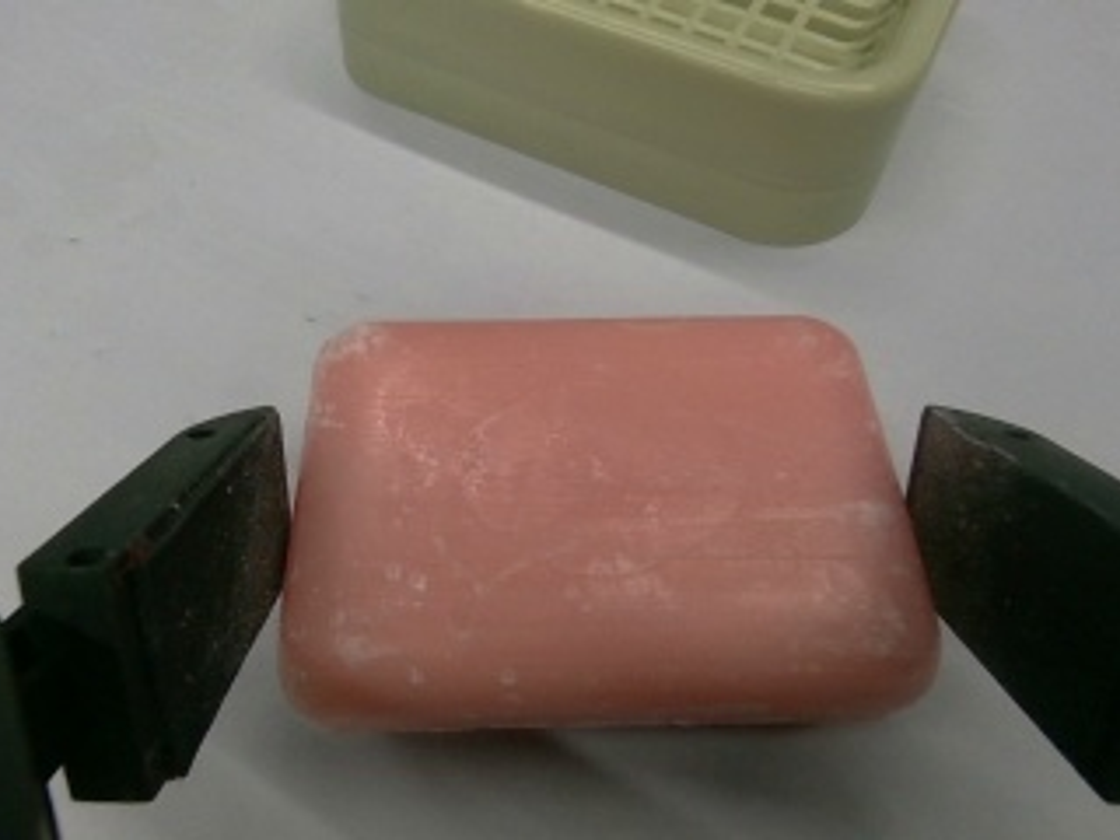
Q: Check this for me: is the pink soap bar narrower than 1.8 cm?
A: Nope.
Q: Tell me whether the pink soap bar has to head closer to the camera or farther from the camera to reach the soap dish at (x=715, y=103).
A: farther
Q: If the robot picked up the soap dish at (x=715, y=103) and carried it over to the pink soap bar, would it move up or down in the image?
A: down
